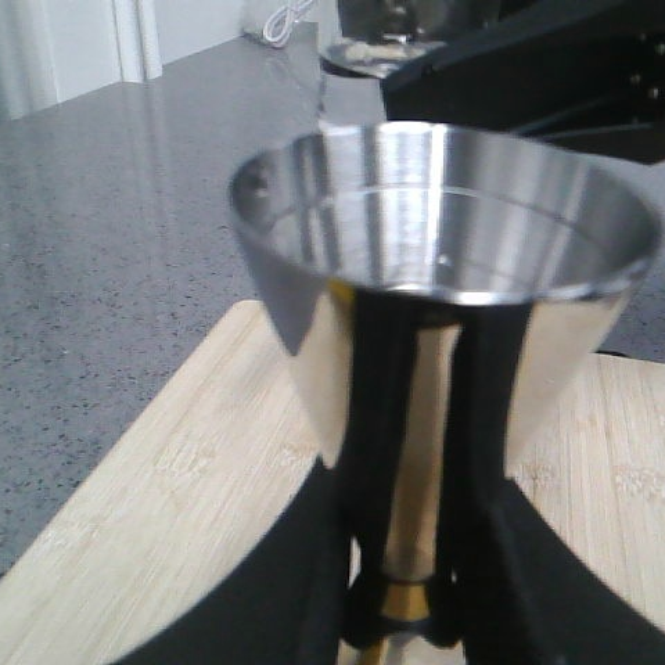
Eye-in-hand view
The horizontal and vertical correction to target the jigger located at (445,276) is 0.005 m to the right and 0.043 m up.
